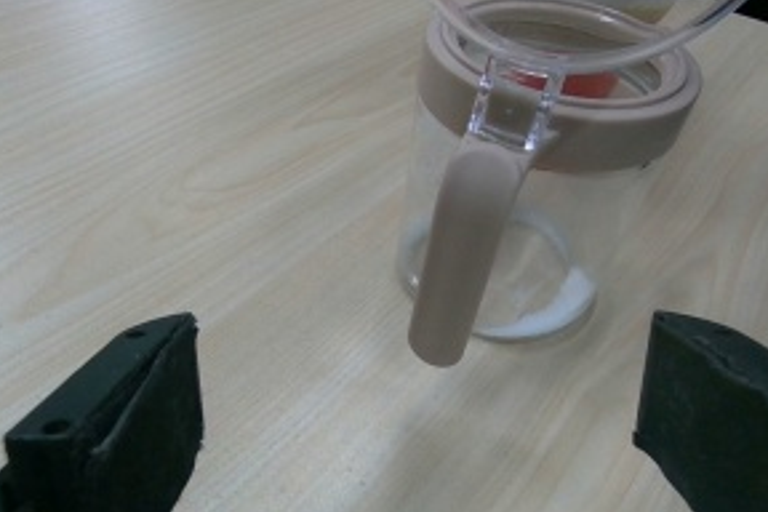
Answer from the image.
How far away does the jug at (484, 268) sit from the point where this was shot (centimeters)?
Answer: About 14.6 centimeters.
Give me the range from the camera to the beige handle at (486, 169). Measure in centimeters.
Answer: About 13.3 centimeters.
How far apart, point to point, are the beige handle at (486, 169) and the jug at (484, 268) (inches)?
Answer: About 1.0 inches.
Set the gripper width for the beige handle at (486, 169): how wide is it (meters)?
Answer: About 0.017 meters.
